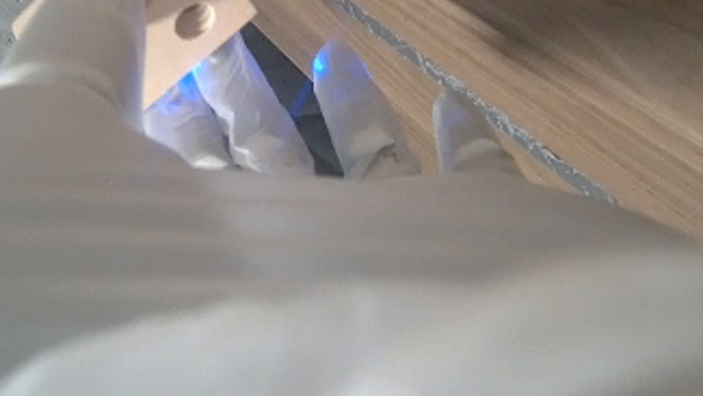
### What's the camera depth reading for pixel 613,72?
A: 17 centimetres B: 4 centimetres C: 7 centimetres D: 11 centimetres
A

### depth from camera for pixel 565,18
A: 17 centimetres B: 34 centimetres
A

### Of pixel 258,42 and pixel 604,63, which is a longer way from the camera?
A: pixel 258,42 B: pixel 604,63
A

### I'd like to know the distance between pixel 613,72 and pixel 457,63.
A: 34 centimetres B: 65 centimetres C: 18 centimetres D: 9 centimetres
D

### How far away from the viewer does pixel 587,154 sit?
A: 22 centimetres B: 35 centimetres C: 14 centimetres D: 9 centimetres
A

